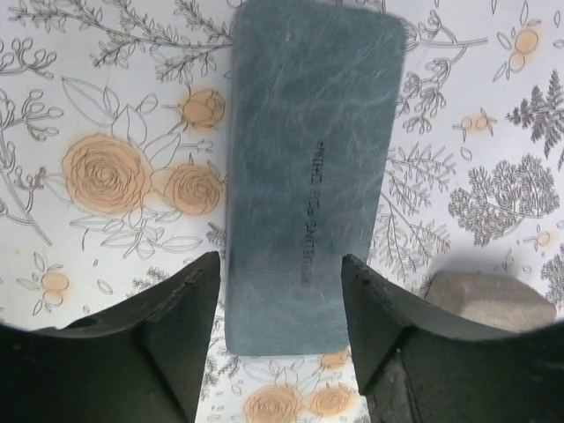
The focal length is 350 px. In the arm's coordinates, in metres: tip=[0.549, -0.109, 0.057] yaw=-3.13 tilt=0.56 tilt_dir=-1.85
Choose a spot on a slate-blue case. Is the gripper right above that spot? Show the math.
Slate-blue case: at (308, 159)
Where the gripper would land: (277, 254)
Gap right in the picture: about 0.012 m
Gap up in the picture: about 0.043 m
Picture right, in the arm's axes = (cos(yaw), sin(yaw)) = (cos(-3.13), sin(-3.13)) = (-1.000, -0.012)
Picture up, in the arm's axes = (-sin(yaw), cos(yaw)) = (0.012, -1.000)
Move = gap right * picture right + gap up * picture up = 0.012 * (-1.000, -0.012) + 0.043 * (0.012, -1.000) = (-0.011, -0.043) m
Target = tip + move = (0.549, -0.109) + (-0.011, -0.043) = (0.538, -0.152) m
Distance to move = sqrt((-0.011)^2 + (-0.043)^2) = 0.044 m
Lined up (within 0.02 m)? 0.044 >= 0.02, so no
